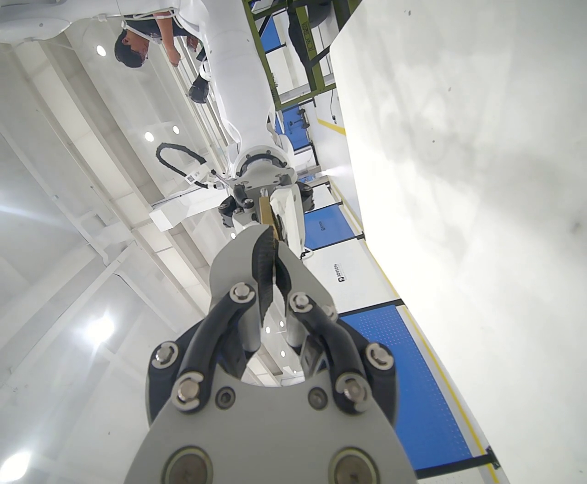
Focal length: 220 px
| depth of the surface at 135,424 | 265 centimeters. |
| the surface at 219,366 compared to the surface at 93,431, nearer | The surface at 219,366. |
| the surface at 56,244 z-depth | 248 centimeters. |
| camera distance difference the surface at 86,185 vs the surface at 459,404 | 146 centimeters. |
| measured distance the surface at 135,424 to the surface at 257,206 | 387 centimeters. |
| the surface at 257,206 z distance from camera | 19 centimeters. |
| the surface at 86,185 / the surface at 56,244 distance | 104 centimeters. |
